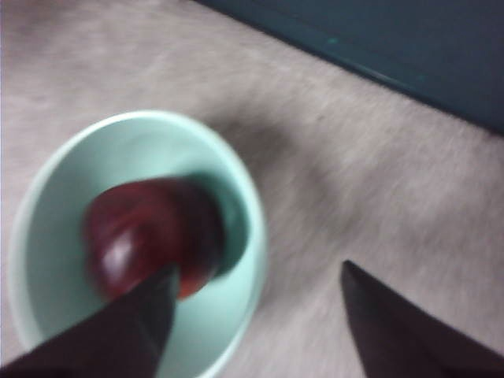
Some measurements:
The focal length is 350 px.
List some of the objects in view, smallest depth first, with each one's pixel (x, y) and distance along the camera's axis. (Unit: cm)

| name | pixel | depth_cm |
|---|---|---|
| dark red apple | [132, 230] | 14.5 |
| light green bowl | [50, 290] | 17.4 |

